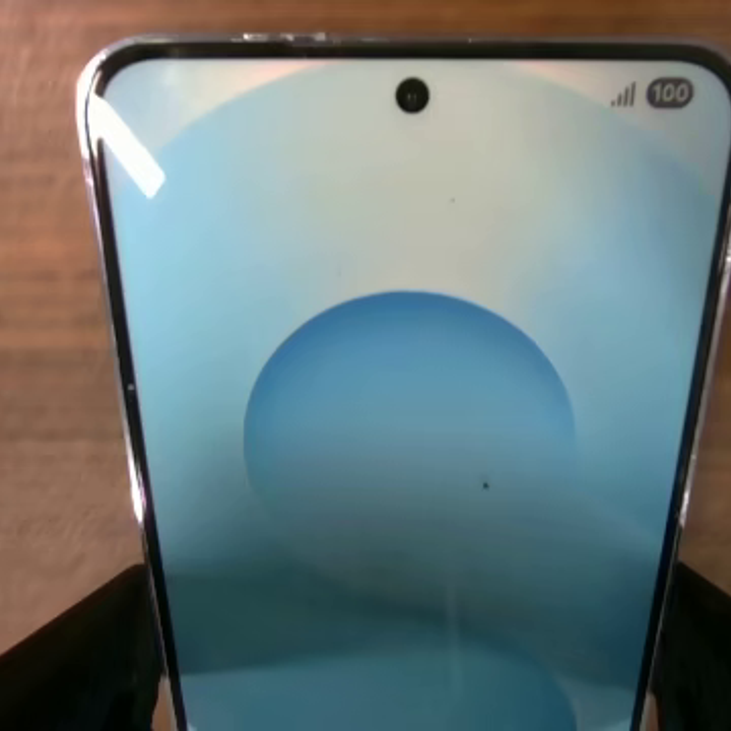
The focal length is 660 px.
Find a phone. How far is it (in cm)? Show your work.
Pixel: (417, 220)
Opposite edges: (120, 382), (705, 382)
Span in the image = 705 − 120 = 585 px
Physical span ≈ 7.2 cm
Depth = focal length × physical span ÷ span in the image = 660 × 7.2 ÷ 585 = 8.1 cm
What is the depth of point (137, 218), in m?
0.074
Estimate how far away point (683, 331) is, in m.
0.078
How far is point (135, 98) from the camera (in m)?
0.071
